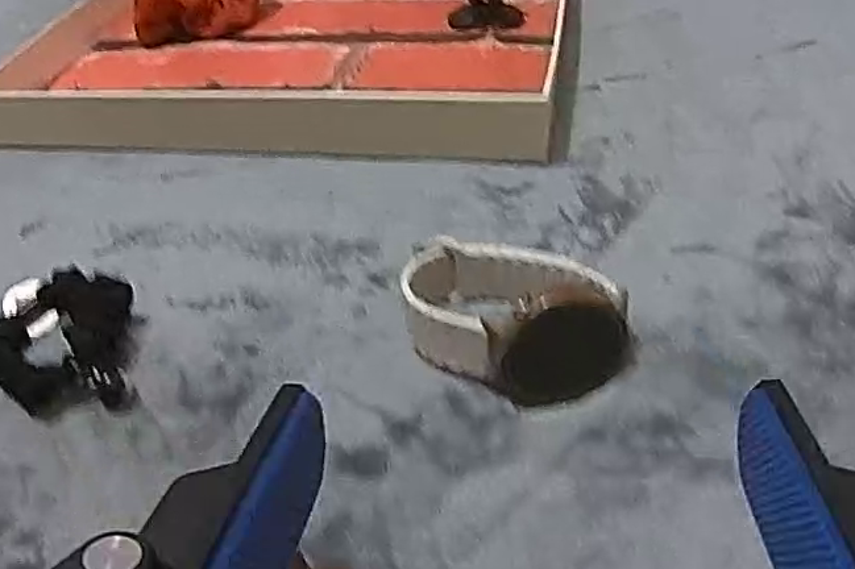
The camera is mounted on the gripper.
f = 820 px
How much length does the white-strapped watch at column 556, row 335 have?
around 8.4 cm
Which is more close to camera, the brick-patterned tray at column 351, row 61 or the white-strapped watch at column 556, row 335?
the white-strapped watch
